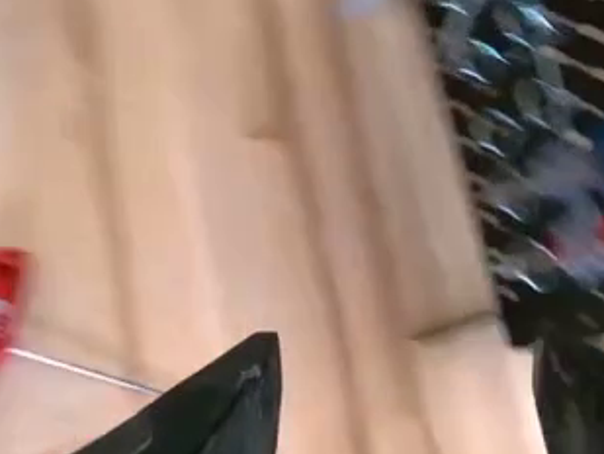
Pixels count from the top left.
[request] Say whether the board at pixel x=200, y=137 sits closer to the lens than pixel x=501, y=404 does.
[reply] Yes.
[request] Say whether pixel x=391, y=353 sits closer to the lens than pixel x=548, y=359 does.
[reply] No.
[request] Say whether pixel x=364, y=302 sits closer to the lens than pixel x=129, y=278 does.
[reply] No.
[request] Need depth of pixel x=561, y=28 from the camera. Answer in m.
[reply] Roughly 0.341 m from the viewpoint.
[request] What's the distance to pixel x=129, y=259 from the camera position in m?
[reply] 0.316 m from the camera.
